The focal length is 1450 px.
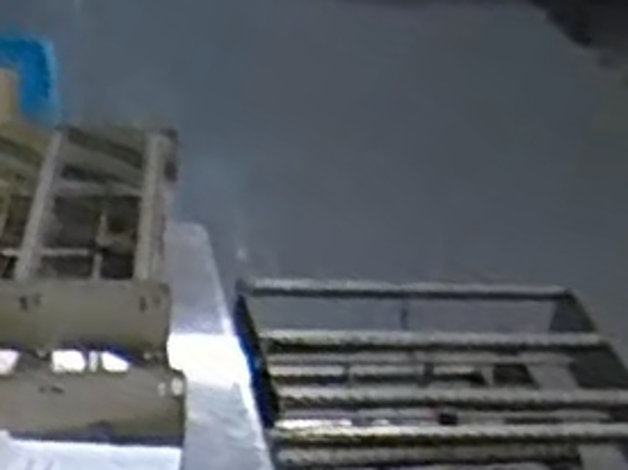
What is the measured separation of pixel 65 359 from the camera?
104.8 cm

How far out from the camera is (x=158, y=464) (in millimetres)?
1018

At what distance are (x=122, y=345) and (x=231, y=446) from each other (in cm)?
11.1

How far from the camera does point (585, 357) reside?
1.28 meters

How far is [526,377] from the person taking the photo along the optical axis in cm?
129.5

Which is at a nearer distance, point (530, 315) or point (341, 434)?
point (341, 434)

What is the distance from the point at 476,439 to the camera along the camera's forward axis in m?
1.15

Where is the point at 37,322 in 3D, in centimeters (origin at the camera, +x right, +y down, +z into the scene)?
(-20.0, 6.4, 103.5)

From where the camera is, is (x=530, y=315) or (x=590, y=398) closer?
(x=590, y=398)

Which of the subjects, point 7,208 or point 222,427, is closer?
point 222,427

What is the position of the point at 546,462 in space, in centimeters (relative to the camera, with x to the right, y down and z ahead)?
(18.4, 18.1, 116.2)

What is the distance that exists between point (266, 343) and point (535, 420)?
0.23 metres

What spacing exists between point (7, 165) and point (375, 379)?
385 millimetres

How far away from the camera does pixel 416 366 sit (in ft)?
4.25

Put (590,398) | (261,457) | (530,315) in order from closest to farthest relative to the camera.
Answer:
1. (261,457)
2. (590,398)
3. (530,315)

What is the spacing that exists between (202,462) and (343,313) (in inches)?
10.96

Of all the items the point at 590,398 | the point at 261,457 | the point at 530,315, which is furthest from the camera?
the point at 530,315

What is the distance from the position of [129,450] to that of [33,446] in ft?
0.23

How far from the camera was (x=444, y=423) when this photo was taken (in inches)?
45.29

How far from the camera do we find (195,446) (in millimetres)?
1050

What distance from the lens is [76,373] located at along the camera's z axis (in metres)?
1.05

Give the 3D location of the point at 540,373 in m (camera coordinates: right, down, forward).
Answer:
(0.198, 0.122, 1.295)

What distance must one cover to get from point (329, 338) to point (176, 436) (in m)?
0.22
